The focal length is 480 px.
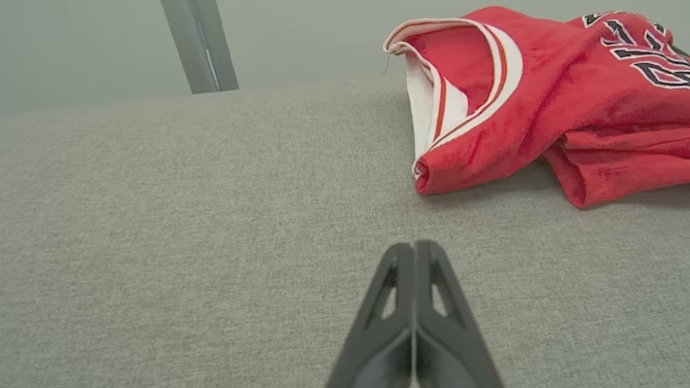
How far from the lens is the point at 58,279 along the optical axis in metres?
0.26

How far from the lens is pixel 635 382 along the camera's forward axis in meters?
0.18

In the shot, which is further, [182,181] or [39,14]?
[39,14]

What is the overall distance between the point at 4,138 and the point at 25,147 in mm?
38

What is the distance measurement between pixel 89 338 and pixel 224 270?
0.218 feet

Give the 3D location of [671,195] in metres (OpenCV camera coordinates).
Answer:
(0.194, 0.001, 0.265)

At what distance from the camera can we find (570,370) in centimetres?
18.5

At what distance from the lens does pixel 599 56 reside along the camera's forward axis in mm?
273

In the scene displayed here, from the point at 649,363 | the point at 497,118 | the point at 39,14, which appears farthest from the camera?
the point at 39,14

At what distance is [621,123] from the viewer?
259mm

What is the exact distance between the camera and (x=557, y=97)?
0.852 ft

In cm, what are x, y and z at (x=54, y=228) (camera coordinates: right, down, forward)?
(-16.8, 2.0, 29.4)

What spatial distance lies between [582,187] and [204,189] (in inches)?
8.85

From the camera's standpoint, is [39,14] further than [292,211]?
Yes

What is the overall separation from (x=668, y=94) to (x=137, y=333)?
0.975ft

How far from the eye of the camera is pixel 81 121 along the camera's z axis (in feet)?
1.37

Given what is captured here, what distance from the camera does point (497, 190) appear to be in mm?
277
